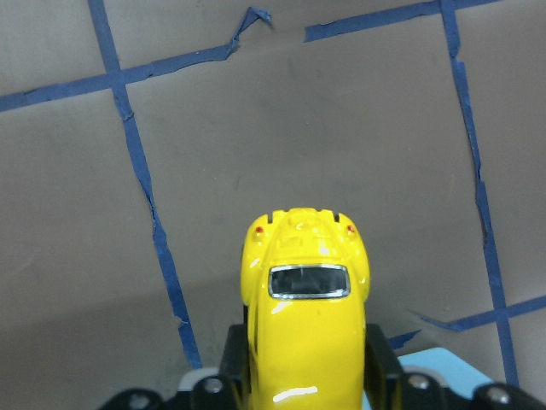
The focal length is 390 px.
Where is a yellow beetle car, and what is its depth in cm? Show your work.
Pixel: (305, 268)
Endpoints: (246, 309), (363, 309)
Span in pixels = 363 - 246 = 117 px
True span ≈ 4.2 cm
Depth = focal length × true span / span in pixels = 390 × 4.2 / 117 = 14.0 cm
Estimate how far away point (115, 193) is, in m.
0.281
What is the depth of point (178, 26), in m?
0.273
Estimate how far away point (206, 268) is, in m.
0.289
